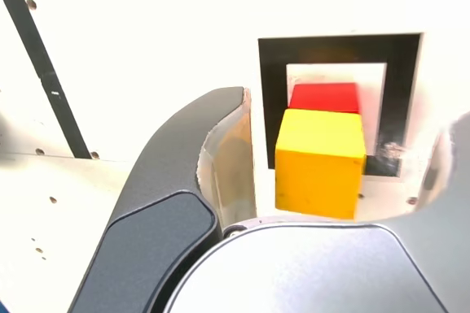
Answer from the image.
Looking at the picture, what's the actual width of the cube at (x=320, y=154)? Say it as you would aloud.
four centimetres
depth of the cube at (x=320, y=154)
Say it as you would aloud.
fourteen centimetres
